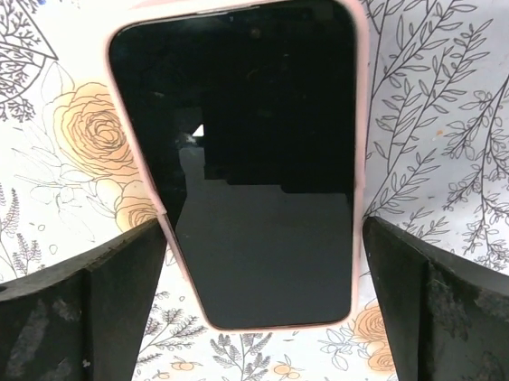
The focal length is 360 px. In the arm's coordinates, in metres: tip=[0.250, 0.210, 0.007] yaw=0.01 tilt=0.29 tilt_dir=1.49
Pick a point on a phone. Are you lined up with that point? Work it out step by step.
Phone: at (245, 160)
Where the gripper would land: (261, 226)
Gap right in the picture ≈ -0.005 m
Gap up in the picture ≈ 0.038 m
Picture right, in the arm's axes = (cos(yaw), sin(yaw)) = (cos(0.01), sin(0.01)) = (1.000, 0.010)
Picture up, in the arm's axes = (-sin(yaw), cos(yaw)) = (-0.010, 1.000)
Move = gap right × picture right + gap up × picture up = -0.005 × (1.000, 0.010) + 0.038 × (-0.010, 1.000) = (-0.005, 0.038) m
Goal = tip + move = (0.250, 0.210) + (-0.005, 0.038) = (0.245, 0.248) m
Length of the move = √((-0.005)² + 0.038²) = 0.038 m
Lined up (within 0.02 m)? 0.038 ≥ 0.02, so no
